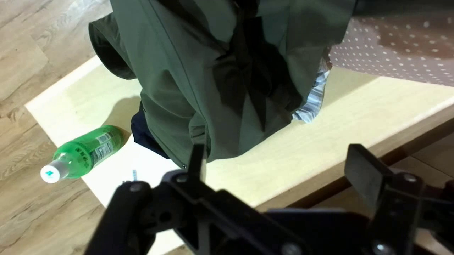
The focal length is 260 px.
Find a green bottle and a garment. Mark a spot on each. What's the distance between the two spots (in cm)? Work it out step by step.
Green bottle: at (90, 152), depth ≈ 46.8 cm
Garment: at (220, 88), depth ≈ 29.5 cm
Offset across the image ≈ 25.5 cm
Depth offset = 46.8 - 29.5 = 17.3 cm
Straight-line distance = sqrt(offset across the image^2 + depth offset^2) = sqrt(25.5^2 + 17.3^2) = 30.8 cm
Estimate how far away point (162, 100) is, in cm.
29.9
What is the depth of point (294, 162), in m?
0.61
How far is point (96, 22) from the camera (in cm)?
46.9
